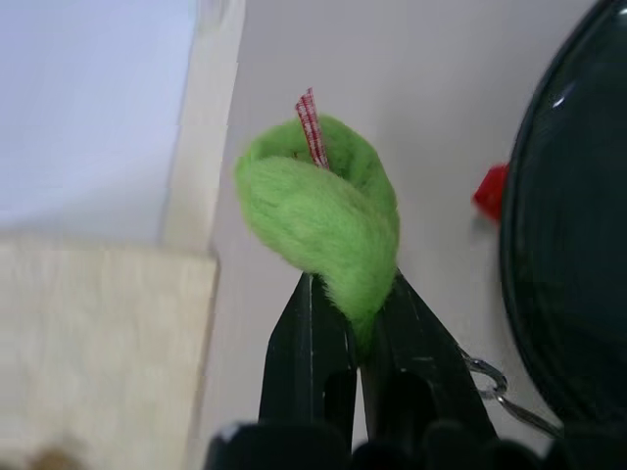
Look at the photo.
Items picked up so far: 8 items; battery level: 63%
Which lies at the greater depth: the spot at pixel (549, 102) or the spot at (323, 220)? the spot at pixel (549, 102)
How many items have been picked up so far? 8 items
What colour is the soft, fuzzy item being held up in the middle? The soft, fuzzy item is bright green.
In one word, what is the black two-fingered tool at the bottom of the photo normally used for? Gripping
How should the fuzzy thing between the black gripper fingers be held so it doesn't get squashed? With a light, gentle grip
